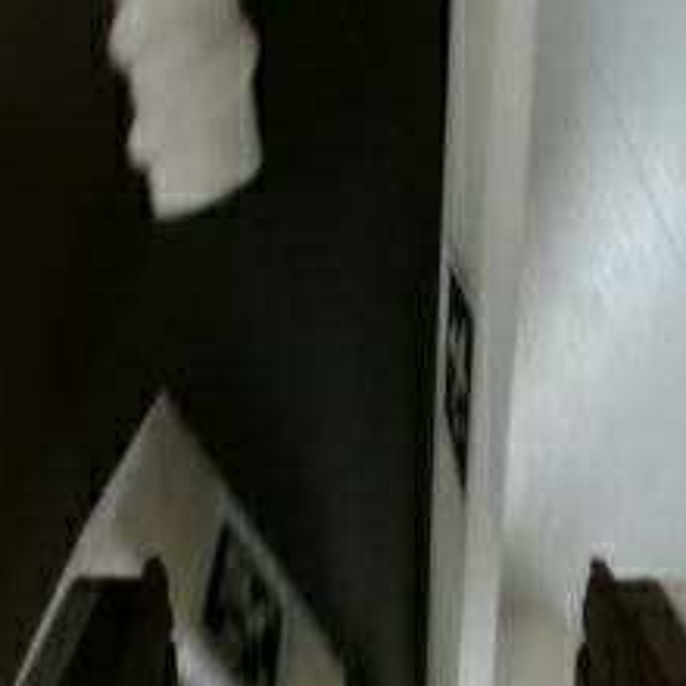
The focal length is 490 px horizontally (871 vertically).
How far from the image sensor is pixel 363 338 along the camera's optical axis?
11.9 centimetres

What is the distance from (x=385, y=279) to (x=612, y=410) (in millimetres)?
60

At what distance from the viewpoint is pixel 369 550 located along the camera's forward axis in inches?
5.16

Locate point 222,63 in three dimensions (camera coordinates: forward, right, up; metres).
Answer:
(0.105, -0.026, 0.033)

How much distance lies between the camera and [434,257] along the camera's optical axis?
11.5 centimetres

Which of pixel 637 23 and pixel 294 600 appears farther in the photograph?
pixel 294 600

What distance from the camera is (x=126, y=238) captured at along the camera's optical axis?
11.3cm

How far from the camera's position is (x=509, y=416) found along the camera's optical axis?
0.399 ft

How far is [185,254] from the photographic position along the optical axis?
114mm

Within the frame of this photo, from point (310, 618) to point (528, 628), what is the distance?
0.196 feet

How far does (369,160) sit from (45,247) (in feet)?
0.246

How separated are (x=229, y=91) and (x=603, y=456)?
0.340ft

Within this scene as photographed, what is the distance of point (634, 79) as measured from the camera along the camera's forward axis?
0.349 ft

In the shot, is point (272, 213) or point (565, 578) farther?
point (565, 578)

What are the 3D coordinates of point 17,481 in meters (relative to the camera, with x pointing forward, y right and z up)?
(0.126, -0.083, -0.020)

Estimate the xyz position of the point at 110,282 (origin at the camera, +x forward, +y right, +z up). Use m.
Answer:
(0.115, -0.054, 0.008)

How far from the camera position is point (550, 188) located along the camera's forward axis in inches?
4.38

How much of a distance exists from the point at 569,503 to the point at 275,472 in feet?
0.249

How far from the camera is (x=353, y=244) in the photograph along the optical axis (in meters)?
0.114
